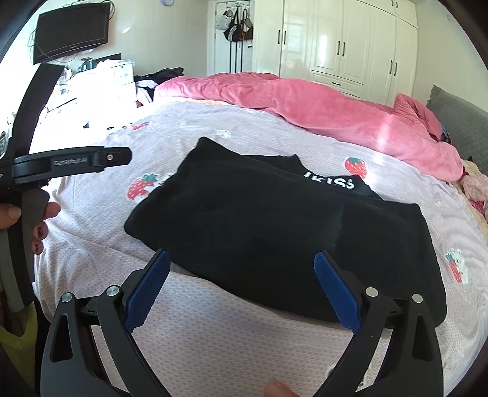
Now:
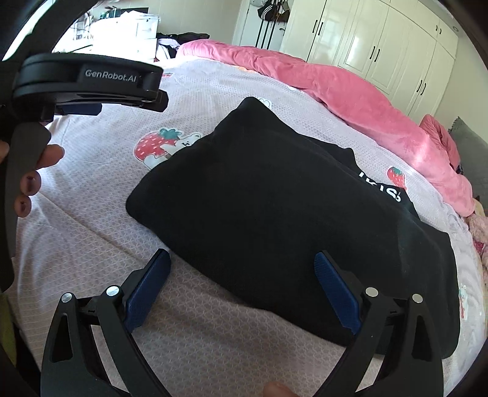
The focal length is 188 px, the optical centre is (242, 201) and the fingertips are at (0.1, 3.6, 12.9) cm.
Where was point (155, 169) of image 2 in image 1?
[139, 205]
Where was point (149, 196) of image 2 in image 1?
[137, 221]
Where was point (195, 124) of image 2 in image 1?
[168, 166]
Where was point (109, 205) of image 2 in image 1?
[115, 230]
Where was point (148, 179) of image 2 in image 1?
[135, 211]
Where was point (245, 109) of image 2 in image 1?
[199, 148]
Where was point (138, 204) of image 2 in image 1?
[132, 229]
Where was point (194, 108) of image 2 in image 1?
[166, 152]
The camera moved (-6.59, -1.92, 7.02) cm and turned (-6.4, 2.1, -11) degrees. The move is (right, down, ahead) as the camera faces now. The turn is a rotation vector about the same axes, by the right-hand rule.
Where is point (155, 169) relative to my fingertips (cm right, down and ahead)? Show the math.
Same point in image 1: (139, 205)
Lens distortion: too large to triangulate
Depth by eye ≈ 13.6 cm
Right of the camera ≈ -6.9 cm
Down from the camera ≈ -2.5 cm
Offset = (right, down, depth) − fingertips = (-6.9, -2.5, 13.6) − (0.1, 3.6, 12.9) = (-7.0, -6.1, 0.7) cm
Would the fingertips close on that exact spot? no
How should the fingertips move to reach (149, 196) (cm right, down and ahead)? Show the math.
Same point in image 1: (137, 221)
Lens distortion: too large to triangulate
Depth by eye ≈ 11.8 cm
Right of the camera ≈ -6.4 cm
Down from the camera ≈ -0.3 cm
Offset = (right, down, depth) − fingertips = (-6.4, -0.3, 11.8) − (0.1, 3.6, 12.9) = (-6.5, -3.9, -1.1) cm
Would the fingertips close on that exact spot? no
